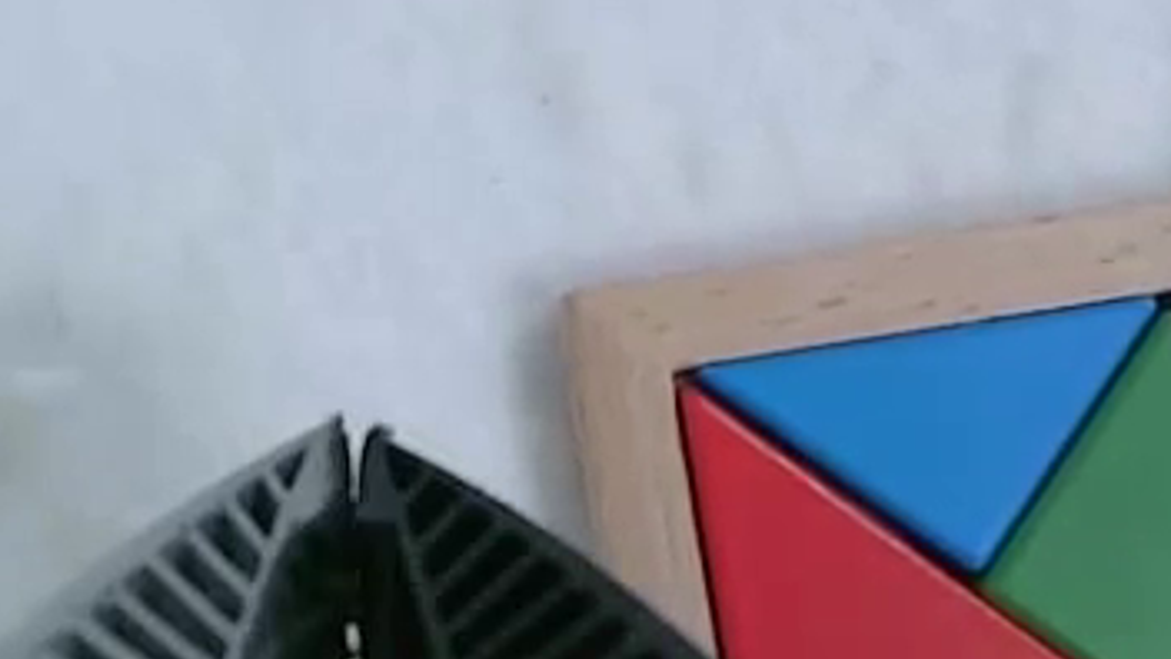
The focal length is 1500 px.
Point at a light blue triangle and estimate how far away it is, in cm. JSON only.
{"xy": [943, 424], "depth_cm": 14.8}
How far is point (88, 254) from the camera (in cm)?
16.5
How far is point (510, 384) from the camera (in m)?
0.160
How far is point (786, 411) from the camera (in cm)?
14.9
